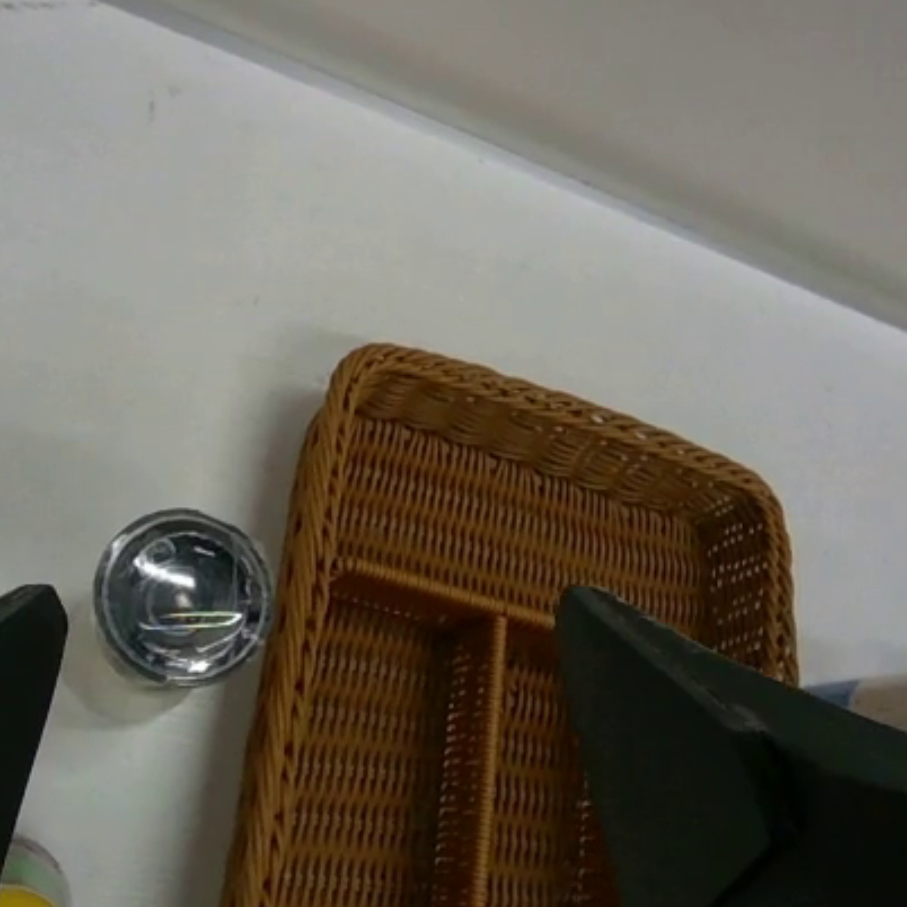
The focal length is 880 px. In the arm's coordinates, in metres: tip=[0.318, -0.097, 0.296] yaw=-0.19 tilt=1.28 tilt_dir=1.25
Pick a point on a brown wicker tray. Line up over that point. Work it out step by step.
Brown wicker tray: pixel (418, 885)
Going straight down, the gripper lands at: (78, 760)
Gap right in the image ~ 0.164 m
Gap up in the image ~ -0.054 m
Image right, in the arm's axes = (cos(yaw), sin(yaw)) = (cos(-0.19), sin(-0.19)) = (0.982, -0.189)
Image up, in the arm's axes = (-sin(yaw), cos(yaw)) = (0.189, 0.982)
Move = gap right * image right + gap up * image up = 0.164 * (0.982, -0.189) + (-0.054) * (0.189, 0.982) = (0.151, -0.084) m
New position = tip + move = (0.318, -0.097) + (0.151, -0.084) = (0.469, -0.181) m
Distance to move = sqrt(0.151**2 + (-0.084)**2) = 0.173 m
Already lined up (within 0.02 m)? 0.173 >= 0.02, so no
